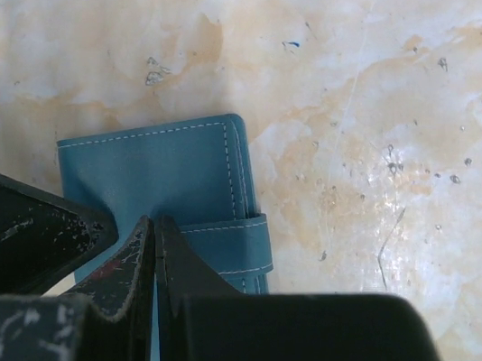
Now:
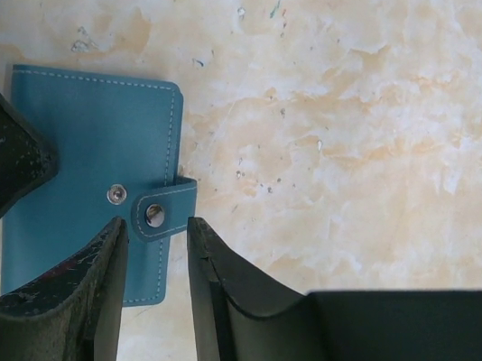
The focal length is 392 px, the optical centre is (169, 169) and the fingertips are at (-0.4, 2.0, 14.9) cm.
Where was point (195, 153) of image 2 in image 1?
[318, 156]
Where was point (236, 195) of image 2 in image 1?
[398, 197]
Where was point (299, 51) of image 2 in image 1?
out of view
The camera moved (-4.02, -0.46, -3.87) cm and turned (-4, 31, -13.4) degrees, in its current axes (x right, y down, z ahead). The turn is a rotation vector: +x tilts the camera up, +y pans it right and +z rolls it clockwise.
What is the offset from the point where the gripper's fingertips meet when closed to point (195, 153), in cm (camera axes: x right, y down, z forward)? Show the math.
In image 1: (318, 156)
Lens distortion: small
Without the rotation = (318, 156) rotated by (4, -31, 13.4) degrees = (103, 138)
Shift in x = 103 - 195 = -92 px
Pixels from centre = 103 - 169 = -66 px
Depth = (focal length × move right - pixels from centre × move ahead) / shift = (392 × (-4.02) - (-66) × (-3.87)) / (-92) = (-1575.84 - 255.42) / (-92) = -1831.26 / (-92) = 19.9 cm
Right of the camera = (x - centre x) × depth / focal length = (195 - 169) × 19.9 / 392 = 1.3 cm
Down from the camera = (y - centre y) × depth / focal length = (153 - 169) × 19.9 / 392 = -0.8 cm
From the fingertips = (right, down, depth) - fingertips = (1.3, -0.8, 19.9) - (-0.4, 2.0, 14.9) = (1.7, -2.8, 5.0) cm
Between the fingers? no
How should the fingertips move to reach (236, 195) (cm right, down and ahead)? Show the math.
In image 1: (398, 197)
Lens distortion: small
Without the rotation = (398, 197) rotated by (4, -31, 13.4) degrees = (158, 189)
Shift in x = 158 - 236 = -78 px
Pixels from centre = 158 - 169 = -11 px
Depth = (focal length × move right - pixels from centre × move ahead) / shift = (392 × (-4.02) - (-11) × (-3.87)) / (-78) = (-1575.84 - 42.57) / (-78) = -1618.41 / (-78) = 20.7 cm
Right of the camera = (x - centre x) × depth / focal length = (236 - 169) × 20.7 / 392 = 3.5 cm
Down from the camera = (y - centre y) × depth / focal length = (195 - 169) × 20.7 / 392 = 1.4 cm
From the fingertips = (right, down, depth) - fingertips = (3.5, 1.4, 20.7) - (-0.4, 2.0, 14.9) = (3.9, -0.6, 5.8) cm
Between the fingers? no
